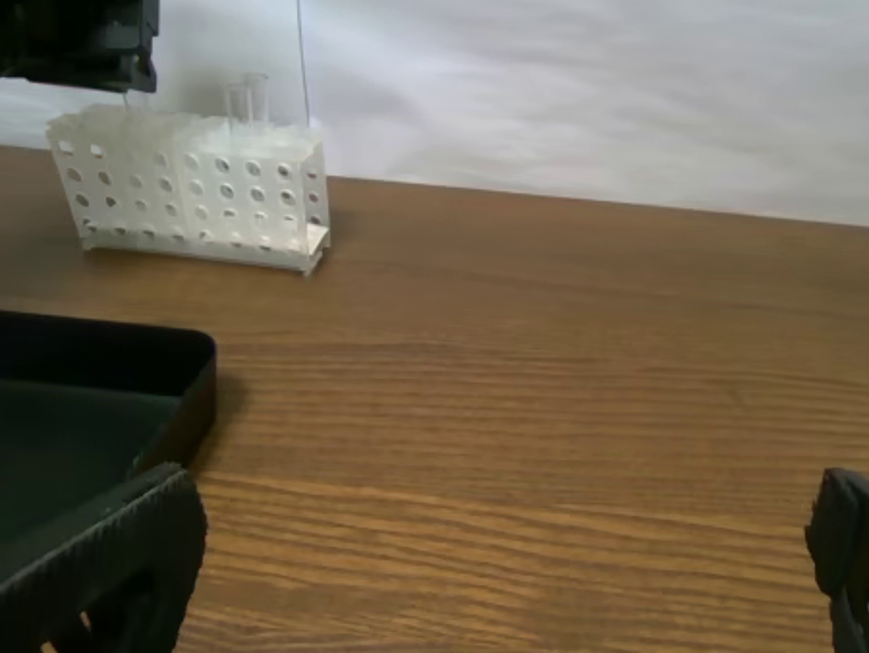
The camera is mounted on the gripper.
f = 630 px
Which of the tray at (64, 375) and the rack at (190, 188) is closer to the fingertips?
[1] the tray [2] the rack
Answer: 1
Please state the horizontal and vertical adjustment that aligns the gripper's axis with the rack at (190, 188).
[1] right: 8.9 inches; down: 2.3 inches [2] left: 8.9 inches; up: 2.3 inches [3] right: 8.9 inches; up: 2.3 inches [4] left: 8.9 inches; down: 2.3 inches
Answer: 4
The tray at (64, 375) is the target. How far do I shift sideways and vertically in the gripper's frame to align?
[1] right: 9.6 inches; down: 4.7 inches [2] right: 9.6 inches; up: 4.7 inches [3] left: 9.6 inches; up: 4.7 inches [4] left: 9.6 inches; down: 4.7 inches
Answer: 4
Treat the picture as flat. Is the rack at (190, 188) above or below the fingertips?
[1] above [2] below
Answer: 1
